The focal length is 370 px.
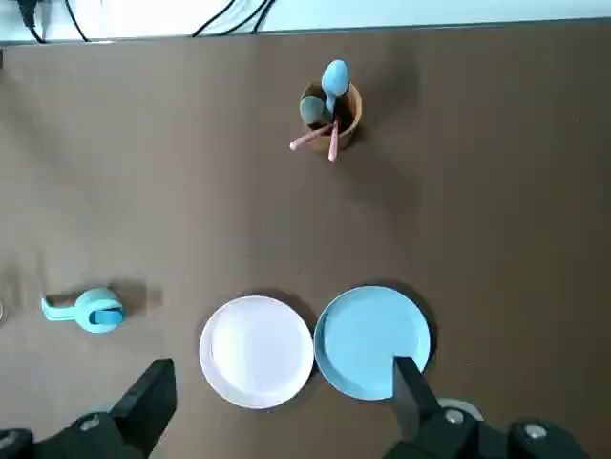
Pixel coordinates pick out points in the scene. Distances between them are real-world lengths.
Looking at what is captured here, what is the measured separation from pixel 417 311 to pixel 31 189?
66.0 centimetres

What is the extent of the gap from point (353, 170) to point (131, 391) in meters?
0.511

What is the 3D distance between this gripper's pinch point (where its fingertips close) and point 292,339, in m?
0.459

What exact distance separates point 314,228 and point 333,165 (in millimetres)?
103

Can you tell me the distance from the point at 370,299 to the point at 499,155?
30.4cm

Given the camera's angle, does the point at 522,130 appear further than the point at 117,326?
No

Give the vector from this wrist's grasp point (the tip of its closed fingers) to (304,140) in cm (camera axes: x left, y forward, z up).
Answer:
(-0.5, 24.9, 15.4)

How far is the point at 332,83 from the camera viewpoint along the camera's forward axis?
450 millimetres

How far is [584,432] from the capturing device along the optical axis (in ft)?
1.939

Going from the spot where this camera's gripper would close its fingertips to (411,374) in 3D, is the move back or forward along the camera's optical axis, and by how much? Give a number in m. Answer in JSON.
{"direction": "back", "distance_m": 0.032}

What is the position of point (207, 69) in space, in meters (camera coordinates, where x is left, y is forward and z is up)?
(0.159, 0.588, 0.259)

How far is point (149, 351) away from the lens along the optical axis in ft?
2.011

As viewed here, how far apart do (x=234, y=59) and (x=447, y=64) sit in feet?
1.100

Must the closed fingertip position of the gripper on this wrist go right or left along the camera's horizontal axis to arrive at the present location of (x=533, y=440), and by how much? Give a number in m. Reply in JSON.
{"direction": "right", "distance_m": 0.063}

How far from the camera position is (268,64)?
584 mm

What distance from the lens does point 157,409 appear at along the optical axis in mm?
123

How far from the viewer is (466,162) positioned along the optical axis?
1.903ft

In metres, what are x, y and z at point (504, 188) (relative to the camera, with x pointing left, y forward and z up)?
(-0.312, 0.580, 0.067)

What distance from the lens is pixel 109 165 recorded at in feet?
1.971

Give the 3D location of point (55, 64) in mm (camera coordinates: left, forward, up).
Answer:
(409, 597, 271)

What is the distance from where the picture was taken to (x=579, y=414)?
0.590 meters

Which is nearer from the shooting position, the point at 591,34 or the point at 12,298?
the point at 591,34

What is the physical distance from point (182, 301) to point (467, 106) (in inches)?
21.74

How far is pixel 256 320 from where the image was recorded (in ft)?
1.966
